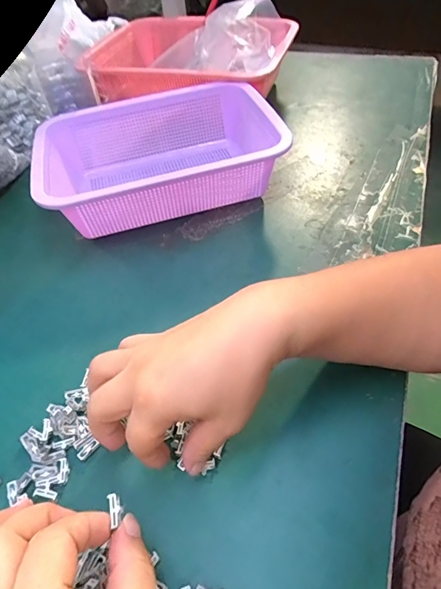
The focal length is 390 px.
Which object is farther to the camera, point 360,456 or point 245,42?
point 245,42

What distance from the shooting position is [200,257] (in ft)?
1.295

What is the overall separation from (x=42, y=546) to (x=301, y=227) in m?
0.347

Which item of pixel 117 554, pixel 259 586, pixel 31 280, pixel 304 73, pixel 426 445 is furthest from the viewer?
pixel 304 73

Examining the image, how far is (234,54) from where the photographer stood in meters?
0.526

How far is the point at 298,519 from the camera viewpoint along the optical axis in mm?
238

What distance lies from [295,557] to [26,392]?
235 mm

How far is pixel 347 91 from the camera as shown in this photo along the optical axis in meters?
0.599

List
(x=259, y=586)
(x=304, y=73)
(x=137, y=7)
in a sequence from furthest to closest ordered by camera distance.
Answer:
(x=137, y=7)
(x=304, y=73)
(x=259, y=586)

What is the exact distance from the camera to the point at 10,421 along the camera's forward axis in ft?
0.981

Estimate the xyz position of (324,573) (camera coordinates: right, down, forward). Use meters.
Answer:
(0.059, 0.159, 0.220)

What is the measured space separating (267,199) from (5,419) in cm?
33.7

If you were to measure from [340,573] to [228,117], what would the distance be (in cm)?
48.2

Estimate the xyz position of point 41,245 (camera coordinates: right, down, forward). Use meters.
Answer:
(-0.200, -0.055, 0.432)

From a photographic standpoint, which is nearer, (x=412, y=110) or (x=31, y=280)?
(x=31, y=280)

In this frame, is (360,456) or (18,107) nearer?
(360,456)

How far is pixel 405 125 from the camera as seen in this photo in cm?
52.1

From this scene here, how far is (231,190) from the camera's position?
420 millimetres

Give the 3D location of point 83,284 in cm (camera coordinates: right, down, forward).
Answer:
(-13.7, -1.0, 38.5)

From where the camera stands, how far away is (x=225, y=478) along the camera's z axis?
0.258m

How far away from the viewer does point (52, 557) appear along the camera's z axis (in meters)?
0.161

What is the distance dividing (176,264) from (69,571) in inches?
10.77

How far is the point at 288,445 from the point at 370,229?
0.241m
